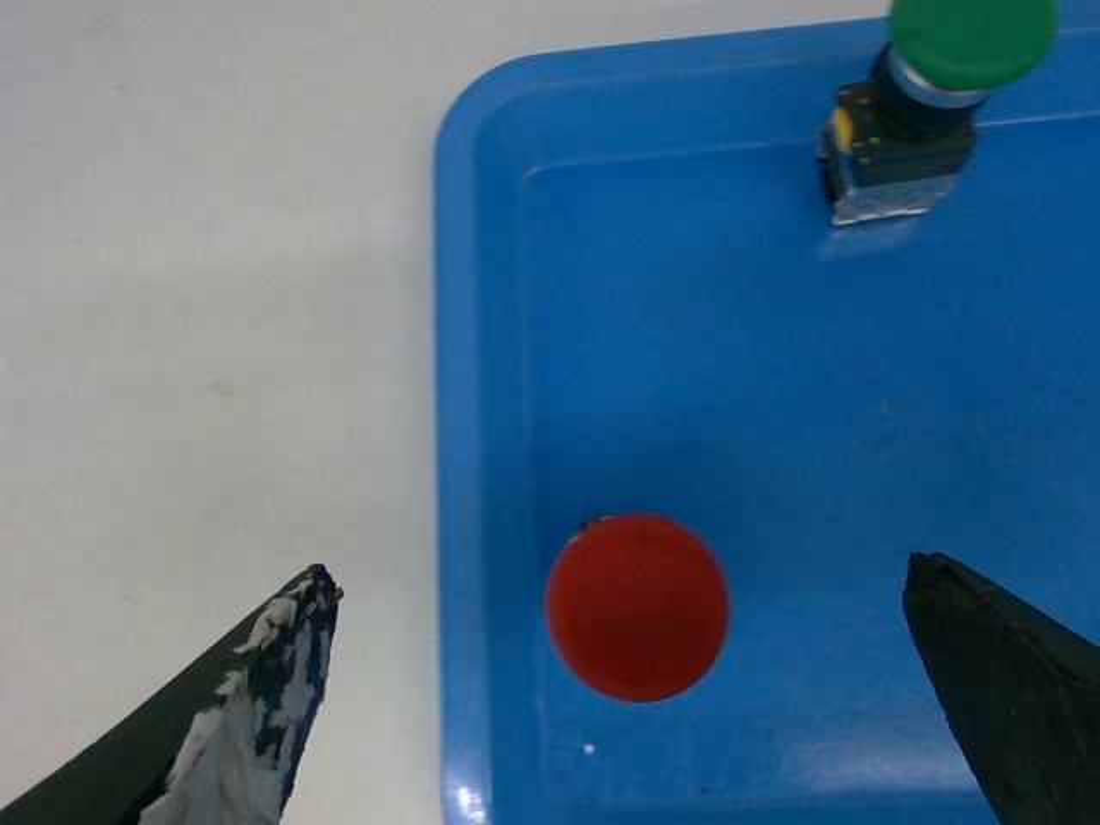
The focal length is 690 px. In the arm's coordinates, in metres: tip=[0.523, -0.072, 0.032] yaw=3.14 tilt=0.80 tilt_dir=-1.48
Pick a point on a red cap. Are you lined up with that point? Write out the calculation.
Red cap: pixel (636, 605)
Spot straight below the gripper: (630, 589)
Error right in the image ≈ 0.001 m
Error up in the image ≈ -0.003 m
Image right, in the arm's axes = (cos(yaw), sin(yaw)) = (cos(3.14), sin(3.14)) = (-1.000, 0.002)
Image up, in the arm's axes = (-sin(yaw), cos(yaw)) = (-0.002, -1.000)
Move = error right × image right + error up × image up = 0.001 × (-1.000, 0.002) + (-0.003) × (-0.002, -1.000) = (-0.001, 0.003) m
Target = tip + move = (0.523, -0.072) + (-0.001, 0.003) = (0.522, -0.069) m
Distance to move = √((-0.001)² + 0.003²) = 0.003 m
Lined up (within 0.02 m)? 0.003 < 0.02, so yes
